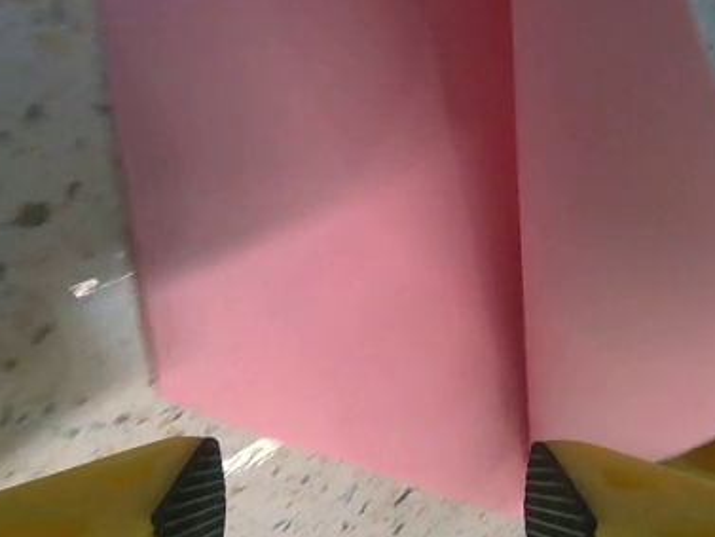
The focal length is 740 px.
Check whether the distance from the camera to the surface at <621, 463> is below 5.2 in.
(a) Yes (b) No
(a)
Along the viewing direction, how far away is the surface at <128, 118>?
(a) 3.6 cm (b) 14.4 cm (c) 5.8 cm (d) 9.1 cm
(d)
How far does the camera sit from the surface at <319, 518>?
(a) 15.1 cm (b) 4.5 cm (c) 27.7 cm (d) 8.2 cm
(a)
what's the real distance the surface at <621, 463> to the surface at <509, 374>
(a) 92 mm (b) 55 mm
(a)
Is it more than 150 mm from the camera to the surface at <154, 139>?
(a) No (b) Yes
(a)
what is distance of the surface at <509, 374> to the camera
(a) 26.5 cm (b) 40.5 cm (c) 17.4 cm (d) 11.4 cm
(c)
